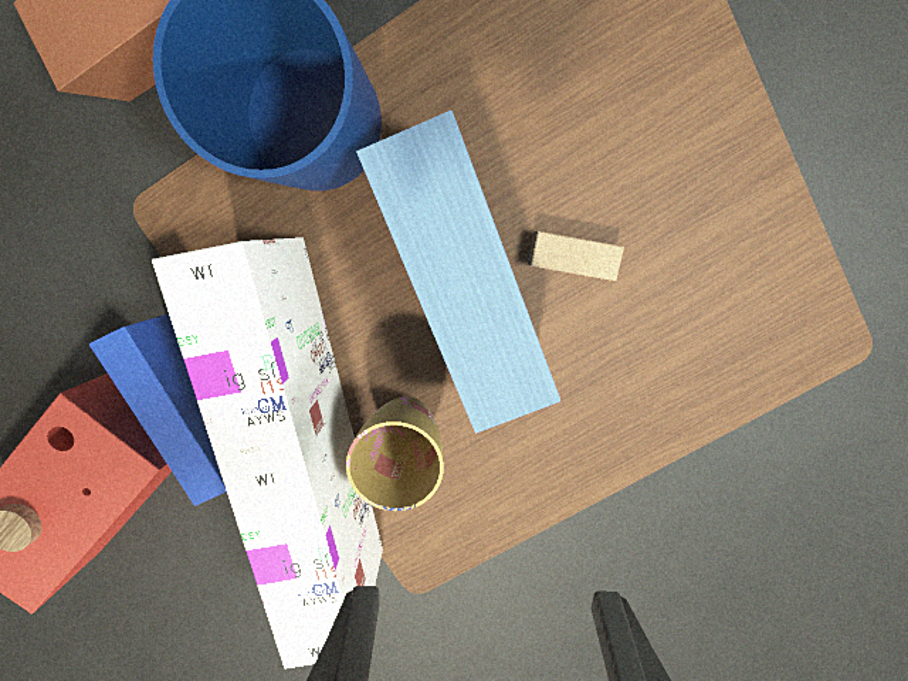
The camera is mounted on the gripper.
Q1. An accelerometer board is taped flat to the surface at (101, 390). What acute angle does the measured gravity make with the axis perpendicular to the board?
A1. 90°

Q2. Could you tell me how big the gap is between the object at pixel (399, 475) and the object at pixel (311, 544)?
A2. 13 millimetres

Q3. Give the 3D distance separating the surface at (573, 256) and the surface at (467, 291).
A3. 102 millimetres

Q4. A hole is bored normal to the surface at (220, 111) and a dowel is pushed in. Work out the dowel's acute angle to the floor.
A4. 1°

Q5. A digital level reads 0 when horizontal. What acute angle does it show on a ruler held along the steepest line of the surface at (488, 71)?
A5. 0°

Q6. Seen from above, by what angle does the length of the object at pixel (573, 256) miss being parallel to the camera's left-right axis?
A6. 10°

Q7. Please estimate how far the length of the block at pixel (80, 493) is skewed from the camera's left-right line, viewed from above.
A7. 47°

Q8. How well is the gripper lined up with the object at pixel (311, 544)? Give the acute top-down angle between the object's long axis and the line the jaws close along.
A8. 78°

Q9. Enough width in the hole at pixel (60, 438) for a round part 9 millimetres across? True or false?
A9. True

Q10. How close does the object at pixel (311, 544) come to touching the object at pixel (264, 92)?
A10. 31 millimetres

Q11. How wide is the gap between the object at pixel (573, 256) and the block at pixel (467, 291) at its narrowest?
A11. 18 millimetres

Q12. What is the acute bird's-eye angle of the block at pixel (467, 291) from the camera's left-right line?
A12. 68°

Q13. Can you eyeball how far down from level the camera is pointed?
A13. 77°

